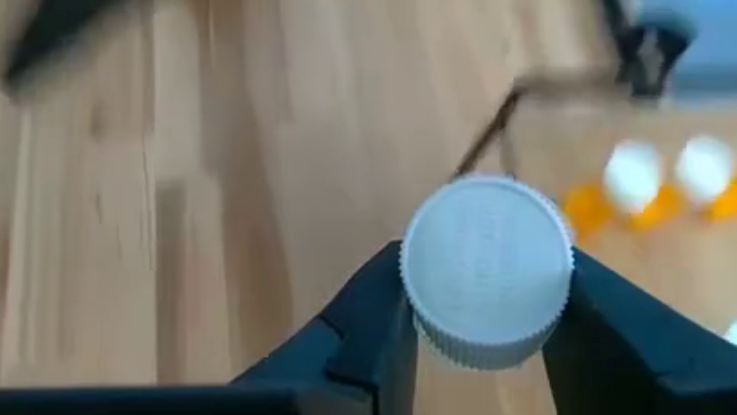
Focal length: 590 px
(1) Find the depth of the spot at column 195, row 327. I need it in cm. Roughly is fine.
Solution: 40 cm
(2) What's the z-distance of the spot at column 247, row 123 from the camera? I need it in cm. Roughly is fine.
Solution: 46 cm
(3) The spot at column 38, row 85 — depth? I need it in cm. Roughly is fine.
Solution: 44 cm
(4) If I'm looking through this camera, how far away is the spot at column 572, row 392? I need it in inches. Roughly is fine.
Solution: 3 in
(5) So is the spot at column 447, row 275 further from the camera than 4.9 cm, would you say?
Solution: Yes
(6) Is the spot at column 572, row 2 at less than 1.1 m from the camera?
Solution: Yes
